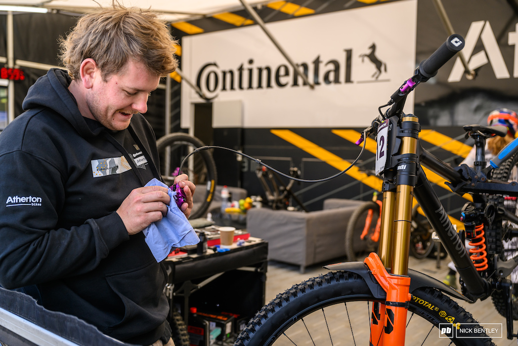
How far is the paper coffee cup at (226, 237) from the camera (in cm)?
233.4
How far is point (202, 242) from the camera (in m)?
2.197
